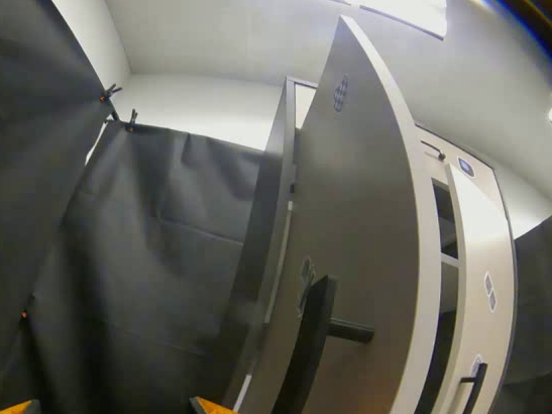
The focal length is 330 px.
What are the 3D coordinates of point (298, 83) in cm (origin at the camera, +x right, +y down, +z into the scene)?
(6.2, -25.1, 55.7)

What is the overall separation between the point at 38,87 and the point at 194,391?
910 millimetres

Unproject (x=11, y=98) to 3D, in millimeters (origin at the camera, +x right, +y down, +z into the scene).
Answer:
(-492, -291, 467)

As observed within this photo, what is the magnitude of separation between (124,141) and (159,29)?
1335 mm

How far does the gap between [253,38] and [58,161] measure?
1.635m

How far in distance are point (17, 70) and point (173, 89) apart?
63.51 inches

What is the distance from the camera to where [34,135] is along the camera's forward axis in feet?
1.877

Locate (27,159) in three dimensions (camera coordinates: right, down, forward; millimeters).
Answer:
(-528, -149, 557)

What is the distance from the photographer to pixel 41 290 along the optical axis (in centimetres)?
58.0

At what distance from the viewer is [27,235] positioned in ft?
1.871

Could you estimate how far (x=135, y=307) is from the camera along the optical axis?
68.6cm

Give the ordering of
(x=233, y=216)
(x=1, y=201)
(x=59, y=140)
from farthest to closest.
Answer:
(x=233, y=216) > (x=59, y=140) > (x=1, y=201)

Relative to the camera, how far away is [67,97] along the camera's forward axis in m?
0.680

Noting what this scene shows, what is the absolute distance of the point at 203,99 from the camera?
1.976 meters

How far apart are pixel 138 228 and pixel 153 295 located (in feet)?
0.702

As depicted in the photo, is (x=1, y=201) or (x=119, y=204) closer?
(x=1, y=201)

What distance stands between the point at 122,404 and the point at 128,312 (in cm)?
26.1

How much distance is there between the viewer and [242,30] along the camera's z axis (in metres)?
1.766

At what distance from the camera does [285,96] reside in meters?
0.540

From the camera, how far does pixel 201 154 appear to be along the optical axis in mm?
1017

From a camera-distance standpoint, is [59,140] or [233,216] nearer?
[59,140]

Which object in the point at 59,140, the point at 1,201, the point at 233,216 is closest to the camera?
the point at 1,201
